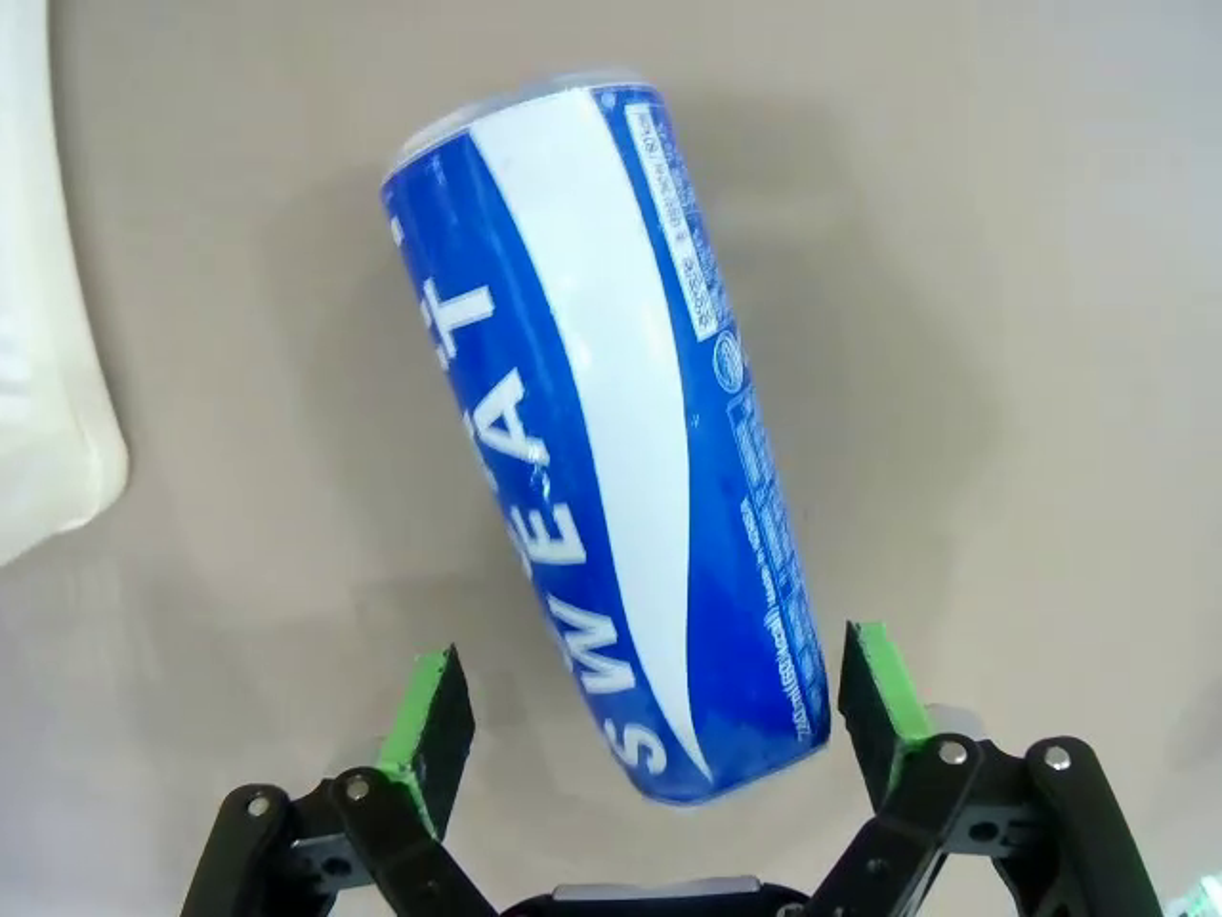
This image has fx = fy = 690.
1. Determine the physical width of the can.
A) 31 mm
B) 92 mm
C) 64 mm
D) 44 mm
D
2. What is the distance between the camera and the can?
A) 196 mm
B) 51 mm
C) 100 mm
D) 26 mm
C
